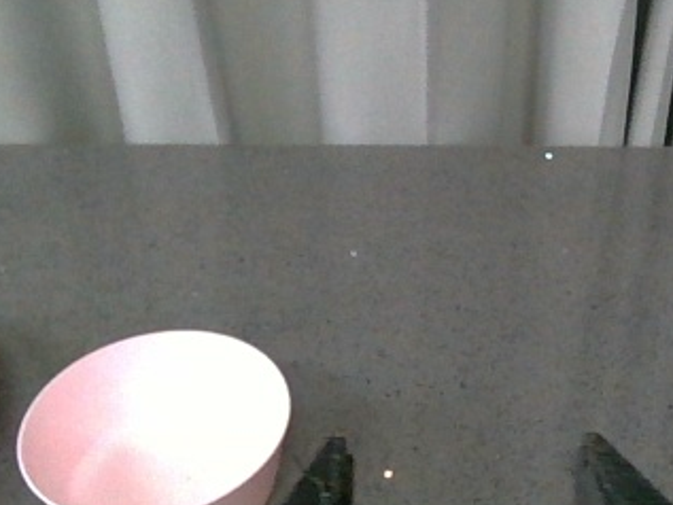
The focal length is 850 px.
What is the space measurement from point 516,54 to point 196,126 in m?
0.278

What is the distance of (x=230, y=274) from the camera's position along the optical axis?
0.560 metres

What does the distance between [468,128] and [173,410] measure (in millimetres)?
382

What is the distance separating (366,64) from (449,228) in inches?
6.43

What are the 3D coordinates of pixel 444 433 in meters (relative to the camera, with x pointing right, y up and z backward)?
(0.055, -0.092, -0.426)

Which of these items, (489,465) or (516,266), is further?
(516,266)

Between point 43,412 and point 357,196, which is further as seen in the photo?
point 357,196

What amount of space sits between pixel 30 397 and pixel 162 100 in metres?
0.334

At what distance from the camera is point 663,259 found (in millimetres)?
555

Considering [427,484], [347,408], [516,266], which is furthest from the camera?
[516,266]

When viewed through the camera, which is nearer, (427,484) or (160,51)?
(427,484)

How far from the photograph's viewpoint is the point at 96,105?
769 millimetres

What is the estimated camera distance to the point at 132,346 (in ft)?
1.421

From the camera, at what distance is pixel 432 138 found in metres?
0.701

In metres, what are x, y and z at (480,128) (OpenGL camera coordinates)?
(0.123, 0.105, -0.714)

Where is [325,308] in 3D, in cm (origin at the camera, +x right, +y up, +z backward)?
(-0.6, -3.5, -52.3)

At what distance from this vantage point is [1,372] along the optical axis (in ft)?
1.595

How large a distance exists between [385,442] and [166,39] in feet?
1.355

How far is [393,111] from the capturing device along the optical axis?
69.5cm

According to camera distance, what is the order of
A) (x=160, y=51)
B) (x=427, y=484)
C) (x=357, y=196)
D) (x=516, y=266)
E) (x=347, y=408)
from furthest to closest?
(x=160, y=51) > (x=357, y=196) > (x=516, y=266) > (x=347, y=408) > (x=427, y=484)

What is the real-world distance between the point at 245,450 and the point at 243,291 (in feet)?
0.484

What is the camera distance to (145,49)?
2.301 ft

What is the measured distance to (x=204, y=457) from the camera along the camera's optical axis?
0.416 meters
